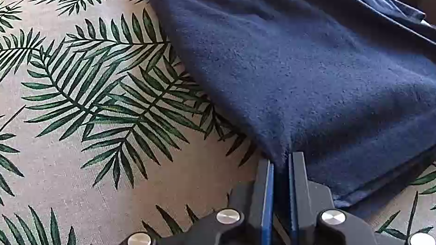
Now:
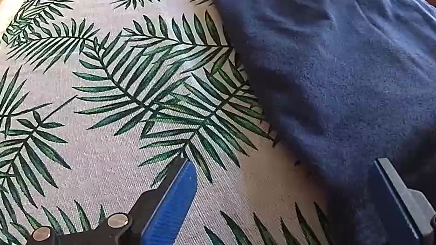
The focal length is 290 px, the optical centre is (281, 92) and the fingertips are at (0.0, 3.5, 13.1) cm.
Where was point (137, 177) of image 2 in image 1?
[80, 179]
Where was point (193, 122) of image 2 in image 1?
[128, 120]
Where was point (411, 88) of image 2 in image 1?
[346, 70]
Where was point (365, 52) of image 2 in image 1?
[299, 38]
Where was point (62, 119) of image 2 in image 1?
[14, 129]
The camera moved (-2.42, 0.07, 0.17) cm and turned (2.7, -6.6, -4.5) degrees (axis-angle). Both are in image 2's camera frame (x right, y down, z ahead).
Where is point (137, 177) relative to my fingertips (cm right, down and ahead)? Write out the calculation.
Match in image 1: (80, 179)
Lens distortion: too large to triangulate
Depth ≈ 13.9 cm
Right of the camera ≈ -7.8 cm
Down from the camera ≈ 4.7 cm
Offset = (right, down, depth) - fingertips = (-7.8, 4.7, 13.9) - (0.0, 3.5, 13.1) = (-7.8, 1.2, 0.8) cm
Between the fingers? no
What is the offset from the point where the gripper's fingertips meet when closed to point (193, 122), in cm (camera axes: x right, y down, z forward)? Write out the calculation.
Match in image 1: (128, 120)
Lens distortion: too large to triangulate
Depth ≈ 17.0 cm
Right of the camera ≈ -5.4 cm
Down from the camera ≈ 1.8 cm
Offset = (right, down, depth) - fingertips = (-5.4, 1.8, 17.0) - (0.0, 3.5, 13.1) = (-5.4, -1.7, 3.9) cm
Between the fingers? no
